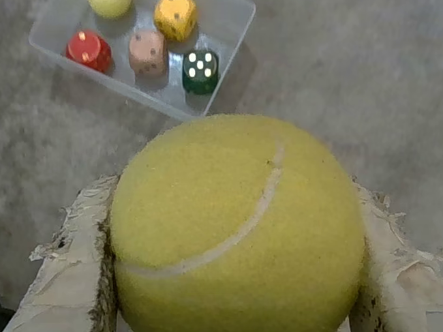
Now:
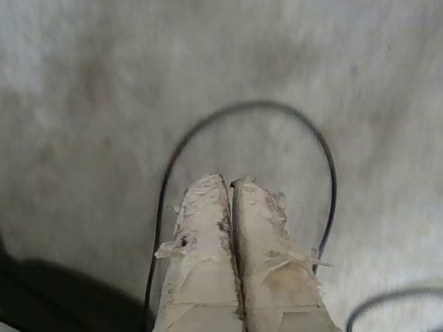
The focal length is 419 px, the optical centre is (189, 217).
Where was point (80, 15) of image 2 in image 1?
[120, 160]
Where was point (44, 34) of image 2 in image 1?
[89, 170]
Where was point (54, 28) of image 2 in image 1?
[98, 167]
